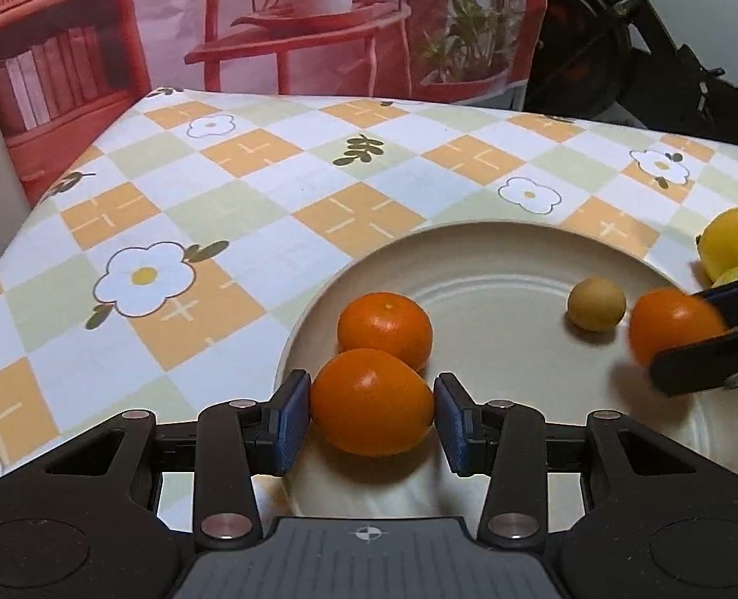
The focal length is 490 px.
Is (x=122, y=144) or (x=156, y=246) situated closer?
(x=156, y=246)

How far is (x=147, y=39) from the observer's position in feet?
1.730

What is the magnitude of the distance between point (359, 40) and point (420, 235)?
0.700m

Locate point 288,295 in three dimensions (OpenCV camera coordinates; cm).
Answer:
(-3.8, -0.2, 23.0)

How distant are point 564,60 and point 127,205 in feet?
4.233

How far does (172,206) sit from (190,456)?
22.1 centimetres

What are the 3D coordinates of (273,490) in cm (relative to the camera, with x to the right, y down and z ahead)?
(-3.4, 6.8, 16.2)

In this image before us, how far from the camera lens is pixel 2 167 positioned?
2.102 ft

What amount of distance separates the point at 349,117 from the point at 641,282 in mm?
257

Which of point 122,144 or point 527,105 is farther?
point 527,105

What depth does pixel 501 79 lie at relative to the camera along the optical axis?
1114 mm

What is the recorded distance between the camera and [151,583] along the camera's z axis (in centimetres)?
4.7

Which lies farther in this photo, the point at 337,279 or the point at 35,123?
the point at 35,123

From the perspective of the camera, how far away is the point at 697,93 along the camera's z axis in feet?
3.034

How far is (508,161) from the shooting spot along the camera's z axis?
1.081ft

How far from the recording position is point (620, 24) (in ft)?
3.264

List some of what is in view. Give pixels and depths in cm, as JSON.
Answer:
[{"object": "bench", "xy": [248, 191], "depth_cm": 29.0}, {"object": "beige plate", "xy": [509, 244], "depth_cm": 23.0}, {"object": "orange", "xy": [372, 401], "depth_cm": 14.2}]

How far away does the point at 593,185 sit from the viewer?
31.3 centimetres
